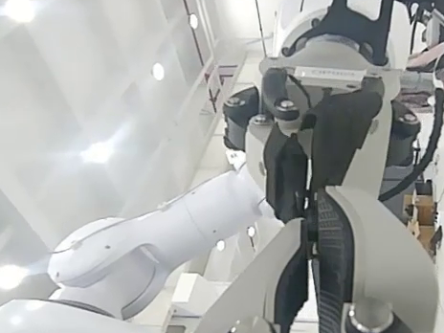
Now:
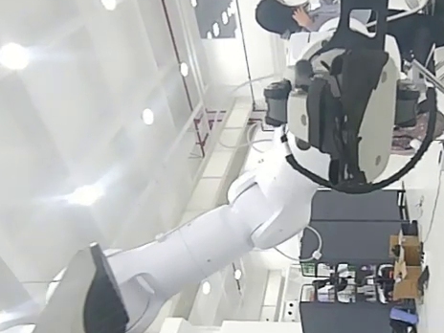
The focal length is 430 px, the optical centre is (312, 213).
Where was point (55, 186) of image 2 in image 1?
[69, 142]
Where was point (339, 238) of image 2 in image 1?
hidden
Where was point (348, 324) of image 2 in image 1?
hidden
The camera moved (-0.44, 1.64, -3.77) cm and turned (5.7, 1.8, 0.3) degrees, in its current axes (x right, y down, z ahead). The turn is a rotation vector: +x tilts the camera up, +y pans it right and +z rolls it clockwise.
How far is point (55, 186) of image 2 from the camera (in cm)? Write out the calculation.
In image 1: (69, 142)
Lens distortion: small
With the camera's turn undone = (69, 142) rotated by (-5.7, -1.8, -0.3) degrees = (53, 186)
Shift in x = 53 - 55 = -2 px, too small to triangulate
Estimated depth ≈ 512.8 cm
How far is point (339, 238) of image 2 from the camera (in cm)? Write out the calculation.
In image 1: hidden, so can't triangulate
Estimated depth ≈ 475.5 cm
